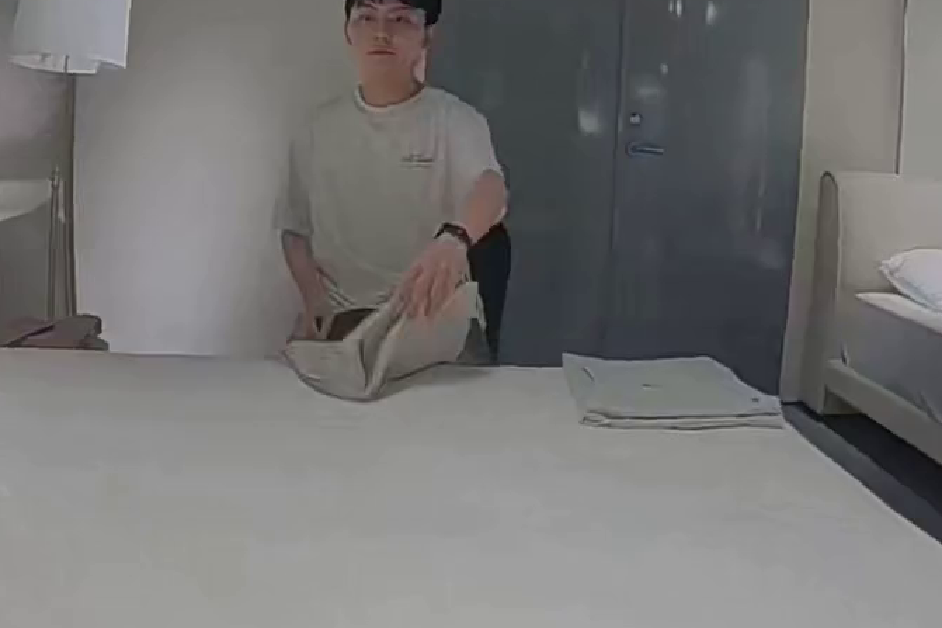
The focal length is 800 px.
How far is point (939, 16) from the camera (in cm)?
283.6
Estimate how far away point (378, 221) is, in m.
1.530
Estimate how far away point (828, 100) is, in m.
2.902
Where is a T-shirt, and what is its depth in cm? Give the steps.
Location: (371, 184)
Opposite edges: (313, 246), (449, 93)
Size in pixels = √((449 - 313)² + (246 - 93)²) = 205 px
Physical size ≈ 40.9 cm
Distance = focal length · physical size / size in pixels = 800 · 40.9 / 205 = 159.6 cm
